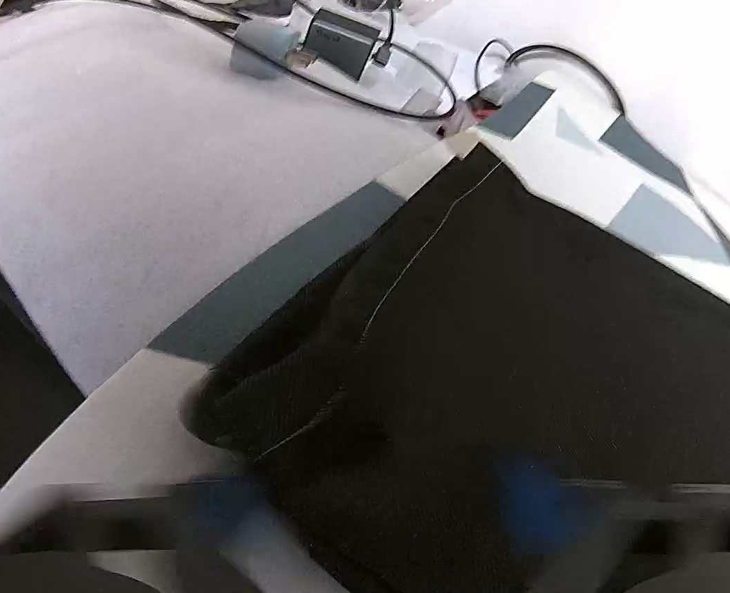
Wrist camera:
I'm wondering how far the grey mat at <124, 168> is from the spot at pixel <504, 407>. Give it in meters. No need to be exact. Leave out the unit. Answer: 0.18
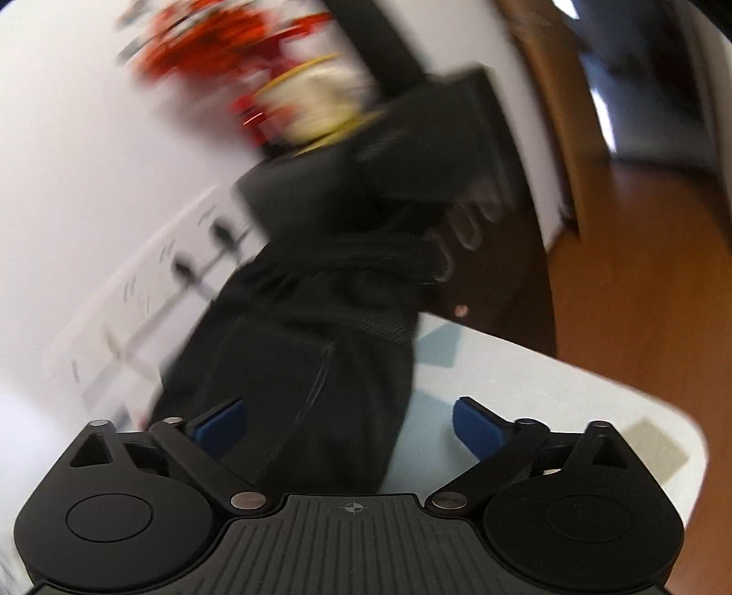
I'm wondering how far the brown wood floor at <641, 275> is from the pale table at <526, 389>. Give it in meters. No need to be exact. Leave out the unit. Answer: 1.23
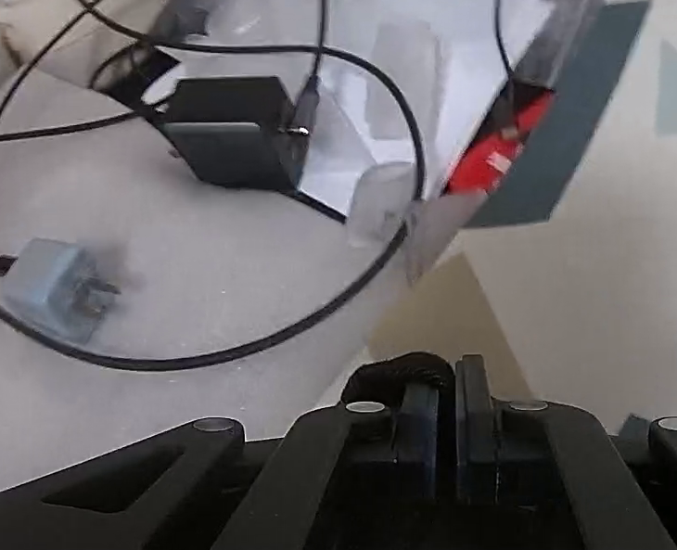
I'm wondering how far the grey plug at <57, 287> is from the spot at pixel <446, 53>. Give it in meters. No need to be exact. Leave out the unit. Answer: 0.22
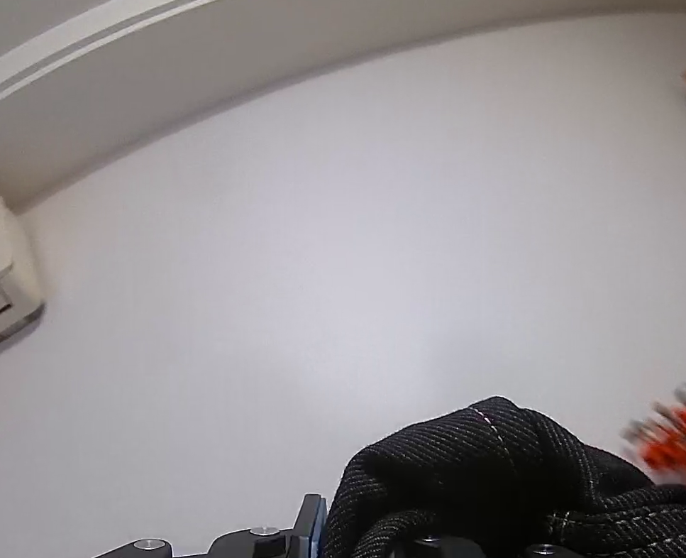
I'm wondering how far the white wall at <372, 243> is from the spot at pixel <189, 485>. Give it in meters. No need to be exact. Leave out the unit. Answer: 0.74
